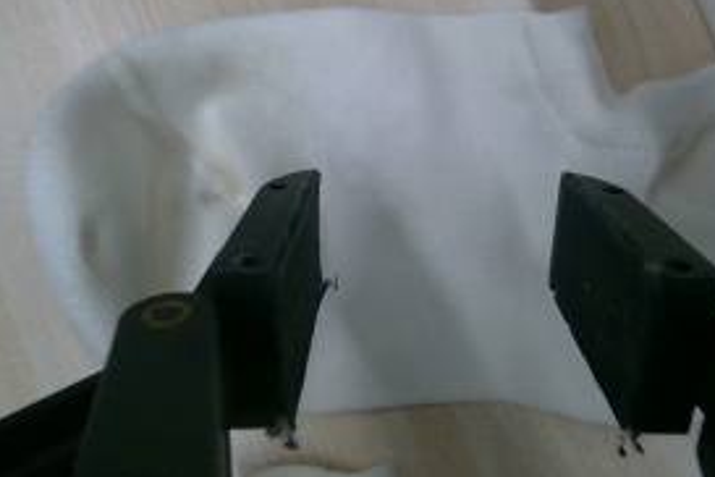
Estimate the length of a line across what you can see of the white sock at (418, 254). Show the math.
Physical size ≈ 8.5 cm
Edges: (414, 401), (425, 16)
Size in the image = √((425 − 414)² + (401 − 16)²) = 385 px
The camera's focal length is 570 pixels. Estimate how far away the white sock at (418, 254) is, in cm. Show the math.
Distance from the camera = focal length × physical size / size in the image = 570 × 8.5 / 385 = 12.6 cm
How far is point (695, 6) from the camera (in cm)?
13.0
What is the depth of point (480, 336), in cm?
12.3
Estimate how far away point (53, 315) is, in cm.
12.2
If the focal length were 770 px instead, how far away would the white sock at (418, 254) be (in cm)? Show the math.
Distance from the camera = focal length × physical size / size in the image = 770 × 8.5 / 385 = 17.0 cm
